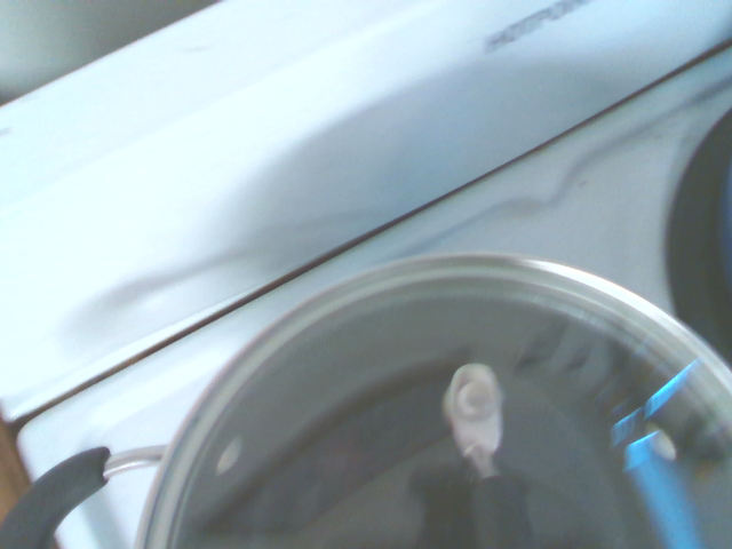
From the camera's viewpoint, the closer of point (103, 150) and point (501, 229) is point (103, 150).
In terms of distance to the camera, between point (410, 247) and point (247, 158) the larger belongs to point (410, 247).
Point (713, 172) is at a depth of 12.2 inches.
